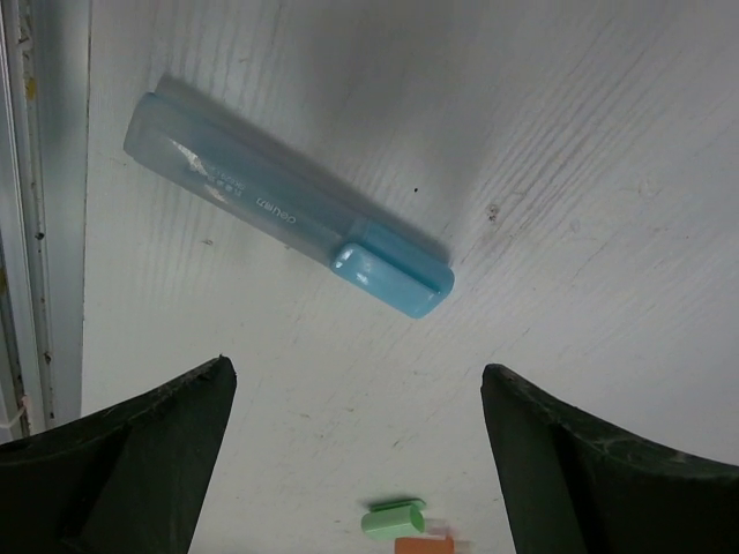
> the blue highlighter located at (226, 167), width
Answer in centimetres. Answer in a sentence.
The width across the blue highlighter located at (226, 167) works out to 2.2 cm.
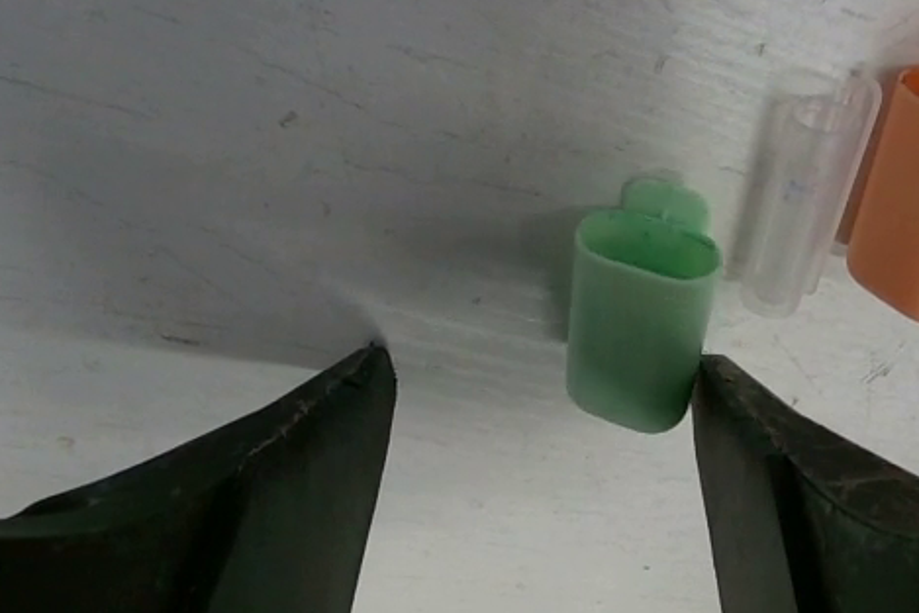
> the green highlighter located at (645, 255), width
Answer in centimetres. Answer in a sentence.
The width across the green highlighter located at (645, 255) works out to 2.3 cm.
